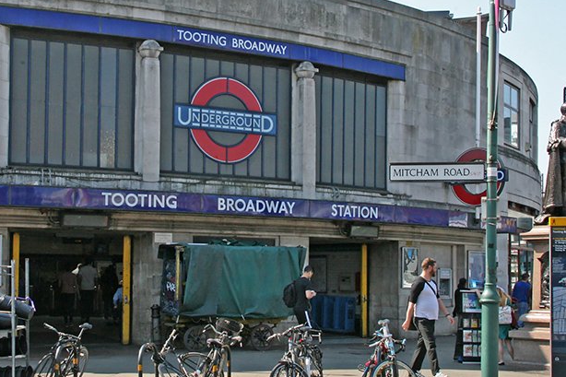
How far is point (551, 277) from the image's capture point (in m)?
13.4

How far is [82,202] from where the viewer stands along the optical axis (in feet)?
64.8

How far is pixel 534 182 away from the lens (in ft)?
115

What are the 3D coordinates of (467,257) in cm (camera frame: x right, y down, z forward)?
(515, 192, 2754)

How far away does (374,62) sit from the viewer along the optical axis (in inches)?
980

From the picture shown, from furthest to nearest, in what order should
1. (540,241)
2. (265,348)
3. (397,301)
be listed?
1. (397,301)
2. (265,348)
3. (540,241)

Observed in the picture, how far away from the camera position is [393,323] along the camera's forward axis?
82.5 ft

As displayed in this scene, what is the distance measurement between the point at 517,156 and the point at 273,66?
11959 mm

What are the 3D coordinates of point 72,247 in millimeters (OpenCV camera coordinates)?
(-6057, 1697, 27774)

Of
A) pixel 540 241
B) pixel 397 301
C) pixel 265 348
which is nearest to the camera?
pixel 540 241

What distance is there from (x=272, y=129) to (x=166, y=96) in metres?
2.89

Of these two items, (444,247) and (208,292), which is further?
(444,247)

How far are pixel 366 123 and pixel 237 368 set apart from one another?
992 cm

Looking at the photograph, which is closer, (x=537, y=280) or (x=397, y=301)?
(x=537, y=280)

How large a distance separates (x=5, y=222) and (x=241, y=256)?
16.4ft

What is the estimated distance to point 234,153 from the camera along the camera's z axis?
22756mm

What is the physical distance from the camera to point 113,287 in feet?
92.5

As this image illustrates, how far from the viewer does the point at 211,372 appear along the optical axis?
41.1ft

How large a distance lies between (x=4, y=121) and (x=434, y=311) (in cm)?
1022

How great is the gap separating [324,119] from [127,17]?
581cm

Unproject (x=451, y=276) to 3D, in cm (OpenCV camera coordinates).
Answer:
(458, 238, 2689)

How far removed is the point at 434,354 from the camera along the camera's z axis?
14683mm

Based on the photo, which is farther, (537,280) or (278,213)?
(278,213)
